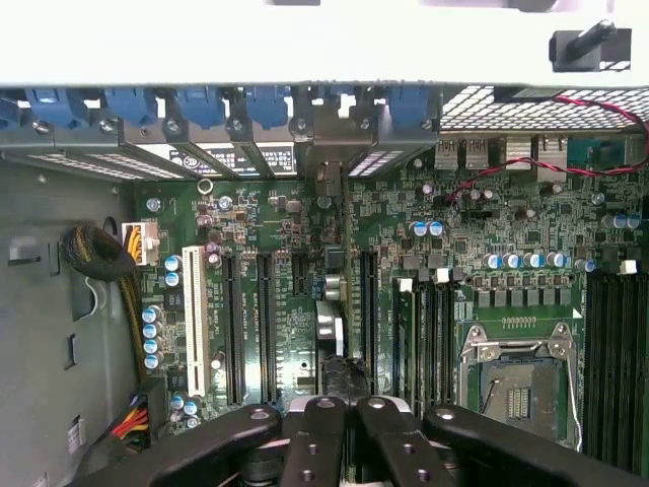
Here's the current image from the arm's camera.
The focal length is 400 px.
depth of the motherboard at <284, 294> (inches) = 9.4
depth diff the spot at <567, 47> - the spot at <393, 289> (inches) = -6.0
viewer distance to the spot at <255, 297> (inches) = 9.4
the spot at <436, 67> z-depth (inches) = 3.5
